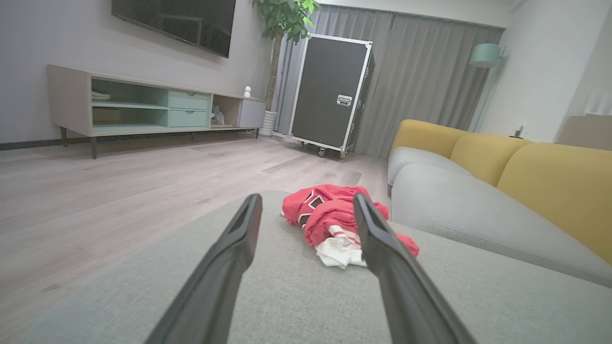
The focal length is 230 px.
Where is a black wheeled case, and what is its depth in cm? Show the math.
Position in the image: (333, 93)
Opposite edges: (296, 90), (358, 101)
Size in pixels = √((358 − 296)² + (101 − 90)²) = 63 px
Real size ≈ 72.3 cm
Distance = focal length × real size ÷ size in pixels = 230 × 72.3 ÷ 63 = 264.0 cm
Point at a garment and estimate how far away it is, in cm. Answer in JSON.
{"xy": [334, 217], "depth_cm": 32.6}
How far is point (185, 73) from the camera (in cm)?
218.4
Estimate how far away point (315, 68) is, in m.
2.585
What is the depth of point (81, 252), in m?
0.703
